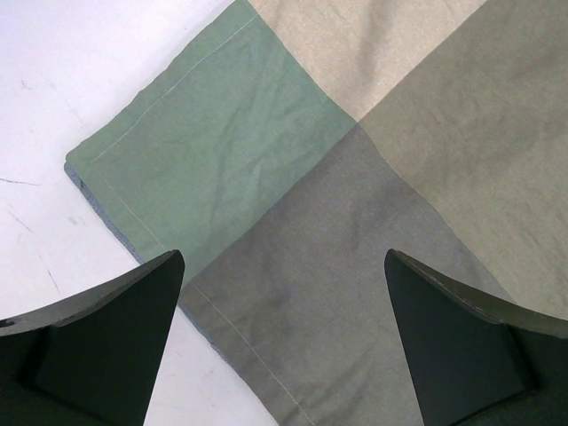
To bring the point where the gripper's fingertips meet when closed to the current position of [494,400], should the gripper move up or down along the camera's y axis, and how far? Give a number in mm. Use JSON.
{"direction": "down", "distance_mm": 21}

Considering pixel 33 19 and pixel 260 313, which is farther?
pixel 33 19

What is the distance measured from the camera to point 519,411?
0.07m

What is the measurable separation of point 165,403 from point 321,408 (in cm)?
13.8

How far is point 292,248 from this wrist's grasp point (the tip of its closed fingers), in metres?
0.14

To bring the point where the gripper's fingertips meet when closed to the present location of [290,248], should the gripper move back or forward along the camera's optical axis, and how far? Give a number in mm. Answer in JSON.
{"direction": "forward", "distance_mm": 141}

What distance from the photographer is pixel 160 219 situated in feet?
1.01

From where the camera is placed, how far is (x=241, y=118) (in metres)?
0.30

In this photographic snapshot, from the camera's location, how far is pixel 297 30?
29.5 centimetres

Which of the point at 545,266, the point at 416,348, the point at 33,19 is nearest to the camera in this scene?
the point at 416,348

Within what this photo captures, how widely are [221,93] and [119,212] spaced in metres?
0.14

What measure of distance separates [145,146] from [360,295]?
0.744ft

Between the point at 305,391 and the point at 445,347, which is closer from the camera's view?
the point at 445,347

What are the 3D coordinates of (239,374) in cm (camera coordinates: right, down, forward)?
(-4.0, 13.5, 29.9)

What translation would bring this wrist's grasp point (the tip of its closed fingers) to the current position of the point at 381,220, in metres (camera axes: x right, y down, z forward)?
(0.079, -0.016, 0.133)

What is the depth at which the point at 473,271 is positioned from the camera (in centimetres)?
27.8

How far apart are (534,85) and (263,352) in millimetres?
312

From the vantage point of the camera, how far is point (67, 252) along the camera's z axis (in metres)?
0.32

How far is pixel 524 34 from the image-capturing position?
0.28 meters

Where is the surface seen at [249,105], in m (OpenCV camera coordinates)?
(-0.031, -0.098, 0.301)

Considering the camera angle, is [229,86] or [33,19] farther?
[33,19]

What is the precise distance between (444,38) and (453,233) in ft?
0.53

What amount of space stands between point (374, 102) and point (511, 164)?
120mm

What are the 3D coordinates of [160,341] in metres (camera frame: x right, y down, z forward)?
(-0.045, 0.044, 0.124)

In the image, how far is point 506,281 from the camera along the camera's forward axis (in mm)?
276

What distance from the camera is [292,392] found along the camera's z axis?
11.48 inches

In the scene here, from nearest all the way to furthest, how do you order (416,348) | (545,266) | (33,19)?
1. (416,348)
2. (545,266)
3. (33,19)
